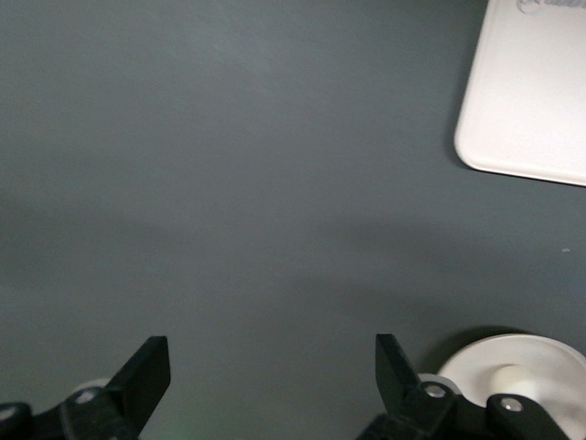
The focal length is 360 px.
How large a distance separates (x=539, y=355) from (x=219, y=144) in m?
0.468

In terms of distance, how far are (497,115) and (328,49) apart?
0.637ft

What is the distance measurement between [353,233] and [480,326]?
20.0cm

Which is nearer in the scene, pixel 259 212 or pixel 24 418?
pixel 24 418

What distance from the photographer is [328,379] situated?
0.485 m

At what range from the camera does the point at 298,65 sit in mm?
384

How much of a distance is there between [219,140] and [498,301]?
1.274 feet

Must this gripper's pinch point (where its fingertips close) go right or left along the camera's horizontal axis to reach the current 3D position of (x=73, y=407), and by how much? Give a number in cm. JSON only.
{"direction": "left", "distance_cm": 5.3}

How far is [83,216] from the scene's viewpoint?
0.459 metres

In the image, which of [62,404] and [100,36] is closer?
[62,404]

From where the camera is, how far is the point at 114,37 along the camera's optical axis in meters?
0.396

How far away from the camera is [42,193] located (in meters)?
0.456

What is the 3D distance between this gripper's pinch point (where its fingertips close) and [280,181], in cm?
27.9

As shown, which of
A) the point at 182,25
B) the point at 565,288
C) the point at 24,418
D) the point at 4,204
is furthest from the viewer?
the point at 4,204

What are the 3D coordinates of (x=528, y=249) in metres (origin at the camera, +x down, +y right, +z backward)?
(0.030, 0.272, -0.411)

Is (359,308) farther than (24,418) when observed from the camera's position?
Yes

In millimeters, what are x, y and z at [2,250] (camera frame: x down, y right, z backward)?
(37, -405, -485)

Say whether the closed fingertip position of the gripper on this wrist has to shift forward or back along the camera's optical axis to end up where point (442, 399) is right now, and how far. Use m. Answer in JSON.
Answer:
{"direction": "back", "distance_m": 0.063}

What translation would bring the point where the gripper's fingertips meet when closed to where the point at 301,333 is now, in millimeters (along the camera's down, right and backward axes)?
(83, 18, -306)

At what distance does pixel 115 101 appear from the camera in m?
0.415

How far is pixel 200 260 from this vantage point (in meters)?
0.458

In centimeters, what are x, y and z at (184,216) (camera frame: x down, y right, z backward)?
(-0.9, -13.9, -44.4)

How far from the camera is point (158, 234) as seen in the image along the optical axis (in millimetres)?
454

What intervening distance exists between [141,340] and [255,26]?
0.434 m

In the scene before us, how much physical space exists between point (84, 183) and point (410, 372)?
18.11 inches

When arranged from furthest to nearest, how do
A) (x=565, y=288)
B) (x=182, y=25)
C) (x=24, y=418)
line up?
(x=565, y=288) > (x=182, y=25) > (x=24, y=418)

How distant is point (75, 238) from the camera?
18.45 inches
